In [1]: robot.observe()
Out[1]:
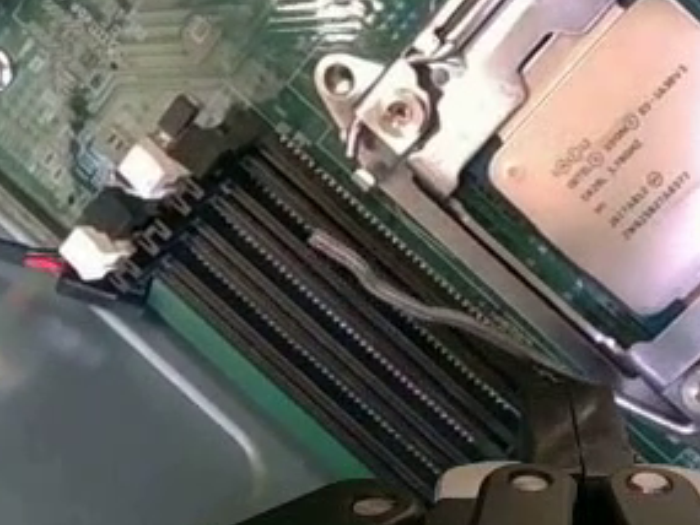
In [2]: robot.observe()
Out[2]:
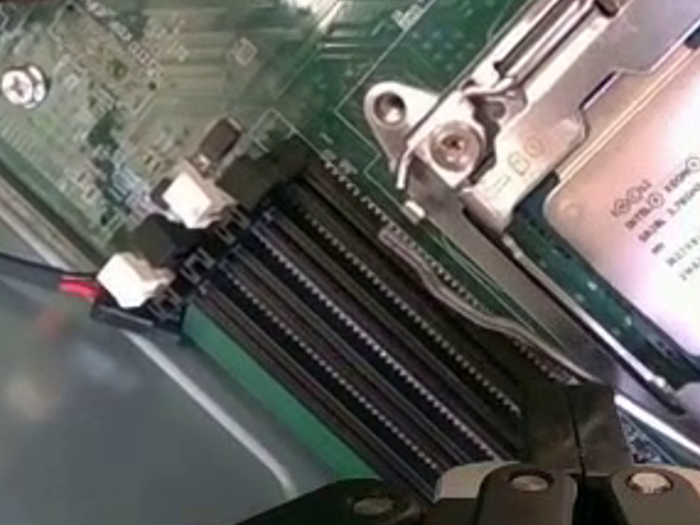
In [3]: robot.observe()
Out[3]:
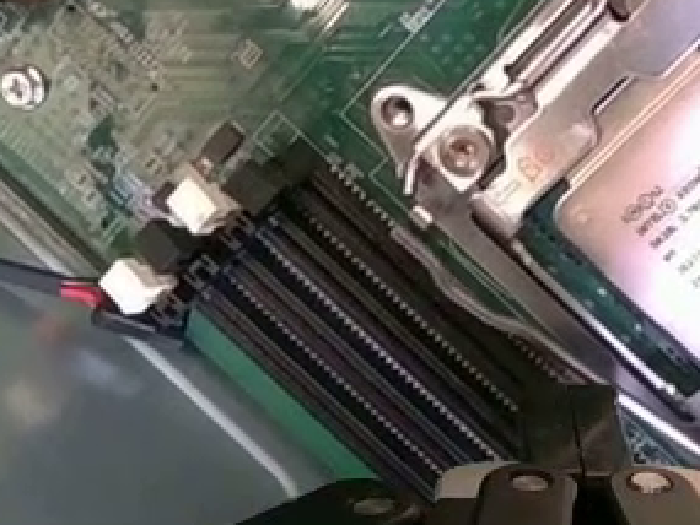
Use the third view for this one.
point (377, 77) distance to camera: 163 mm.
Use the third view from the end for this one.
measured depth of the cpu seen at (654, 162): 150 mm.
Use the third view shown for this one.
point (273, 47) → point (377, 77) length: 19 mm.
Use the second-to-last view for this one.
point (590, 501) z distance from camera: 117 mm.
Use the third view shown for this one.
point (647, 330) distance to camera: 162 mm.
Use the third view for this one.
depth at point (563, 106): 148 mm.
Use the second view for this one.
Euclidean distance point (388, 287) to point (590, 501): 68 mm.
